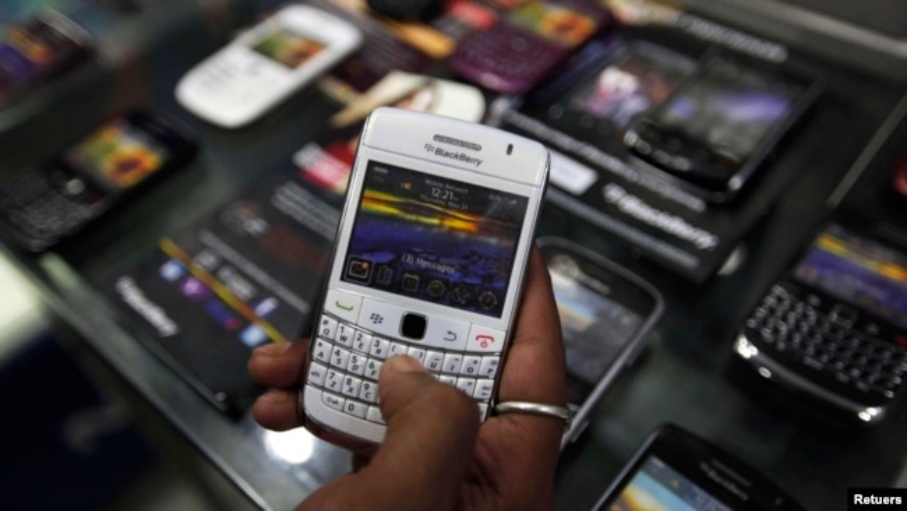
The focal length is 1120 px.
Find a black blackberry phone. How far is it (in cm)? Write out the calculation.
Pixel: (722, 123)
Edges: (648, 165), (807, 76)
Size in pixels = sqrt((807 - 648)**2 + (165 - 76)**2) = 182 px
Physical size ~ 8.5 cm
Depth = focal length * physical size / size in pixels = 1120 * 8.5 / 182 = 52.3 cm
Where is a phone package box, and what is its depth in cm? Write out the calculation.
Pixel: (232, 285)
Edges: (162, 358), (318, 190)
Size in pixels = sqrt((318 - 162)**2 + (358 - 190)**2) = 229 px
Physical size ~ 10.4 cm
Depth = focal length * physical size / size in pixels = 1120 * 10.4 / 229 = 50.9 cm
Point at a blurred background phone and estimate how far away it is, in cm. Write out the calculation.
Pixel: (596, 321)
Edges: (582, 430), (590, 252)
Size in pixels = sqrt((590 - 582)**2 + (430 - 252)**2) = 178 px
Physical size ~ 7.7 cm
Depth = focal length * physical size / size in pixels = 1120 * 7.7 / 178 = 48.4 cm
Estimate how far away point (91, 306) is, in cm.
51.6
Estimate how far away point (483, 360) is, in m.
0.42
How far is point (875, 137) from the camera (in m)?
0.54
